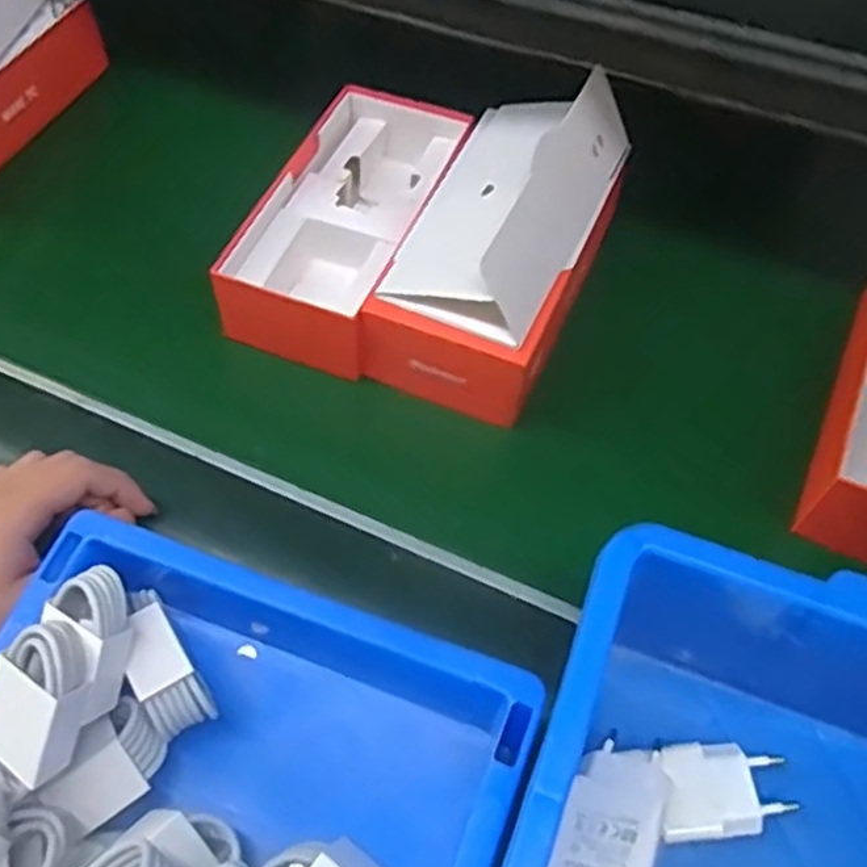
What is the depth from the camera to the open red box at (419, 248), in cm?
49.1
